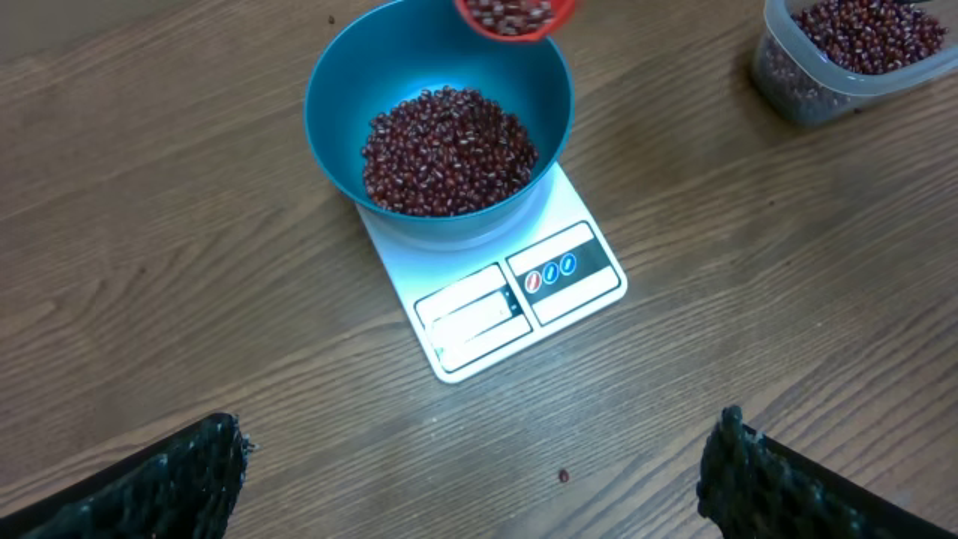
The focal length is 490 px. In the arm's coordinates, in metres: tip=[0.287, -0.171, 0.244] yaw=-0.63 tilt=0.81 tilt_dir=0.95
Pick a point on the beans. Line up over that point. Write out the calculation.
Beans: pixel (451, 150)
Where the gripper would land: (481, 449)
Error right in the image ≈ -0.021 m
Error up in the image ≈ 0.195 m
Image right, in the arm's axes = (cos(yaw), sin(yaw)) = (cos(-0.63), sin(-0.63)) = (0.808, -0.589)
Image up, in the arm's axes = (-sin(yaw), cos(yaw)) = (0.589, 0.808)
Move = error right * image right + error up * image up = -0.021 * (0.808, -0.589) + 0.195 * (0.589, 0.808) = (0.098, 0.170) m
Goal = tip + move = (0.287, -0.171) + (0.098, 0.170) = (0.385, -0.001) m
Length of the move = sqrt(0.098^2 + 0.170^2) = 0.196 m
Already lined up (within 0.02 m)? 0.196 >= 0.02, so no
